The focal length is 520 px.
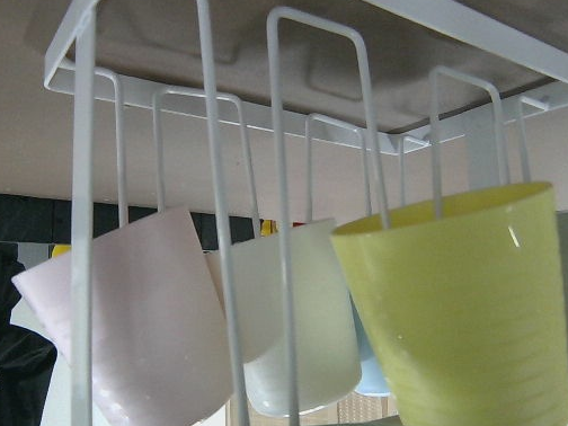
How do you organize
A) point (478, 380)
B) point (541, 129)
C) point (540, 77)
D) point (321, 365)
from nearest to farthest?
1. point (478, 380)
2. point (321, 365)
3. point (540, 77)
4. point (541, 129)

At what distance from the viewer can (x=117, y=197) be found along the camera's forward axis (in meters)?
0.55

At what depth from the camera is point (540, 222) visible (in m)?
0.16

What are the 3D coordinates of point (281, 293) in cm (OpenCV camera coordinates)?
(-0.1, 3.5, 22.8)

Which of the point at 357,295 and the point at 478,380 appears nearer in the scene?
the point at 478,380

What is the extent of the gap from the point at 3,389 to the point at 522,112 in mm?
1616

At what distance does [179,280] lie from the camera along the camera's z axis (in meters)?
0.20

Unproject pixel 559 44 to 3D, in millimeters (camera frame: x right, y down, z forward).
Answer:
(121, -74, 234)

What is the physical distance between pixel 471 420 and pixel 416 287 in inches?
1.79

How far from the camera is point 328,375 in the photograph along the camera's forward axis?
0.23 metres

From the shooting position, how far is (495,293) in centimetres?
15.4

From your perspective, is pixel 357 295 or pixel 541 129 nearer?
pixel 357 295

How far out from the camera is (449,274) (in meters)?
0.15

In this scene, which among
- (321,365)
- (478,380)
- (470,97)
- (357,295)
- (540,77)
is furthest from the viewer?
(470,97)

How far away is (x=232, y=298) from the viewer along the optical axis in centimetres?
15.3

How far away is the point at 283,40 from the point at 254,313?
0.12m

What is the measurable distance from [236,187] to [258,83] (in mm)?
255

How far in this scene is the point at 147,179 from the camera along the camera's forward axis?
47.3cm

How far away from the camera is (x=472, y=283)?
15.3 centimetres

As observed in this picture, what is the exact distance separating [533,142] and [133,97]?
0.29 metres

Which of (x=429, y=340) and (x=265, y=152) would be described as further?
(x=265, y=152)

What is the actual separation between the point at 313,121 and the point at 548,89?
0.13m

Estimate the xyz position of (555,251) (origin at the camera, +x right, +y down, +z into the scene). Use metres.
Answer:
(0.084, 0.012, 0.164)
